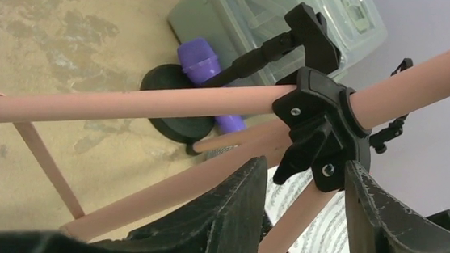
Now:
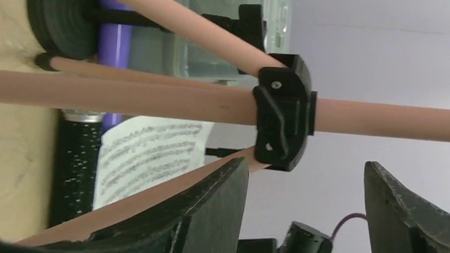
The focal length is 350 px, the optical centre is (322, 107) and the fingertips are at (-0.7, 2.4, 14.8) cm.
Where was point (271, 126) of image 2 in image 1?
[302, 158]
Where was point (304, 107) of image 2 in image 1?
[336, 116]
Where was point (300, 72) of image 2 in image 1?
[309, 85]
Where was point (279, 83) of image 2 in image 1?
[297, 109]
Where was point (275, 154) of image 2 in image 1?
[335, 178]
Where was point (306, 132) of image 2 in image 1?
[354, 138]
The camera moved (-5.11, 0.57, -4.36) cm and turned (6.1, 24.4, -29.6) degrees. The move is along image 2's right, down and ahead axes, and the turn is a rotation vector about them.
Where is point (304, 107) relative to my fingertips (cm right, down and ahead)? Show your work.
In image 1: (336, 116)
Lens distortion: small
Without the rotation = (336, 116) rotated by (-6.1, -24.4, 29.6) degrees = (169, 120)
Shift in x = 169 - 304 = -135 px
Pixels from centre = 169 - 322 = -153 px
Depth = (focal length × move right - pixels from centre × move ahead) / shift = (350 × (-5.11) - (-153) × (-4.36)) / (-135) = (-1788.5 - 667.08) / (-135) = -2455.58 / (-135) = 18.2 cm
Right of the camera = (x - centre x) × depth / focal length = (304 - 322) × 18.2 / 350 = -0.9 cm
Down from the camera = (y - centre y) × depth / focal length = (107 - 107) × 18.2 / 350 = 0.0 cm
Offset = (right, down, depth) - fingertips = (-0.9, 0.0, 18.2) - (-0.7, 2.4, 14.8) = (-0.2, -2.4, 3.4) cm
Would the fingertips close on that exact spot? no
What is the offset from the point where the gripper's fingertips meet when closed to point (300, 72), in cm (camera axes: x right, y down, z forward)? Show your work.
In image 1: (309, 85)
Lens distortion: small
Without the rotation = (309, 85) rotated by (-6.1, -24.4, 29.6) degrees = (159, 76)
Shift in x = 159 - 300 = -141 px
Pixels from centre = 159 - 322 = -163 px
Depth = (focal length × move right - pixels from centre × move ahead) / shift = (350 × (-5.11) - (-163) × (-4.36)) / (-141) = (-1788.5 - 710.68) / (-141) = -2499.18 / (-141) = 17.7 cm
Right of the camera = (x - centre x) × depth / focal length = (300 - 322) × 17.7 / 350 = -1.1 cm
Down from the camera = (y - centre y) × depth / focal length = (72 - 107) × 17.7 / 350 = -1.8 cm
Offset = (right, down, depth) - fingertips = (-1.1, -1.8, 17.7) - (-0.7, 2.4, 14.8) = (-0.4, -4.2, 2.9) cm
Would the fingertips close on that exact spot? no
